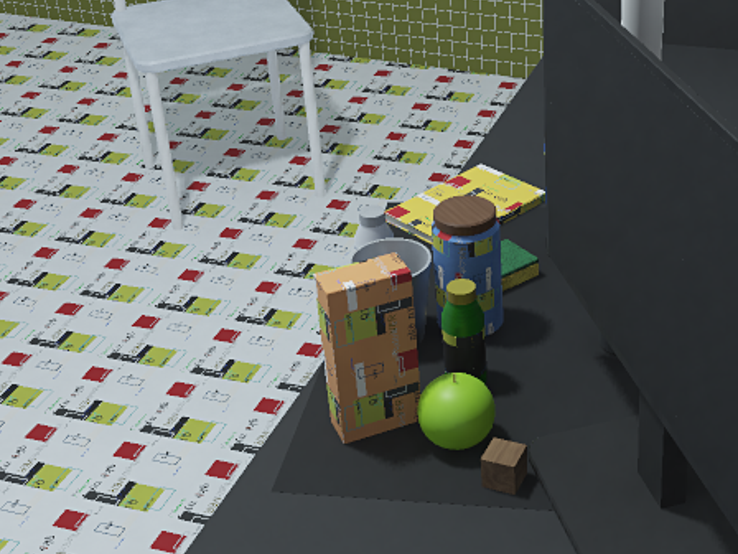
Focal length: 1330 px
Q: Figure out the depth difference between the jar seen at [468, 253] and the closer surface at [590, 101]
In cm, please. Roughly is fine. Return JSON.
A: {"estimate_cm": 26}
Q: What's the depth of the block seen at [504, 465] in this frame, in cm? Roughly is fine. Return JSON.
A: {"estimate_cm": 125}
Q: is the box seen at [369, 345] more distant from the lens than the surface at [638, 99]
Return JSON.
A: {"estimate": true}
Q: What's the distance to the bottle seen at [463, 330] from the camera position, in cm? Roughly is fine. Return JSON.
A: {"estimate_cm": 137}
